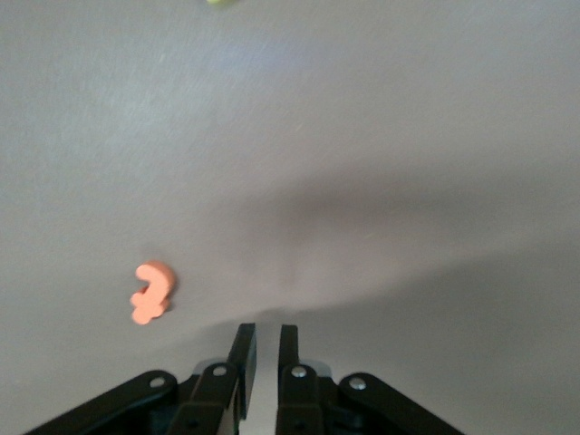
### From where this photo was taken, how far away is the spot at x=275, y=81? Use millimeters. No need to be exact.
About 158 mm

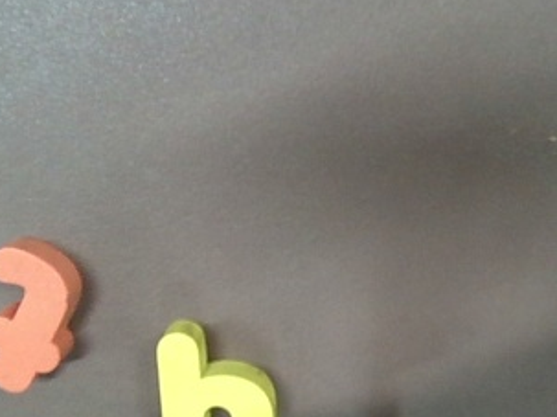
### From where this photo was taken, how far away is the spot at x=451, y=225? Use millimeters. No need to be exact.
About 141 mm

